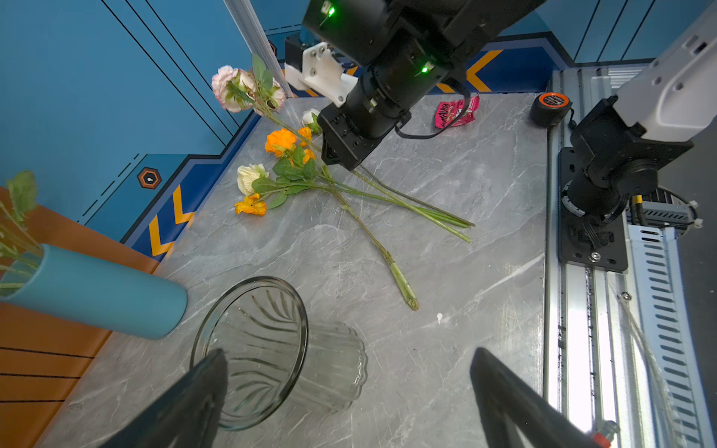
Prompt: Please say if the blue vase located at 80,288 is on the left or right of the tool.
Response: left

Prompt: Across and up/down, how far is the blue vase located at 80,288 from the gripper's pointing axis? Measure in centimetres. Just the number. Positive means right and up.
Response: (-36.4, -14.6)

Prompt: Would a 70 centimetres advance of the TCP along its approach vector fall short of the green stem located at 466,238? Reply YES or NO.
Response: NO

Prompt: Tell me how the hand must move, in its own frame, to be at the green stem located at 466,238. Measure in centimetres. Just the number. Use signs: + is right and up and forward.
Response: (19.3, -11.9, 28.3)

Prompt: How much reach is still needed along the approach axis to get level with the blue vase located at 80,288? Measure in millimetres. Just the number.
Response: 211

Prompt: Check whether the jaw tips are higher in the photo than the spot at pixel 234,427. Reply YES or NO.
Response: YES

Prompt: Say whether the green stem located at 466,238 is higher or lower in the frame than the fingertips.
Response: higher

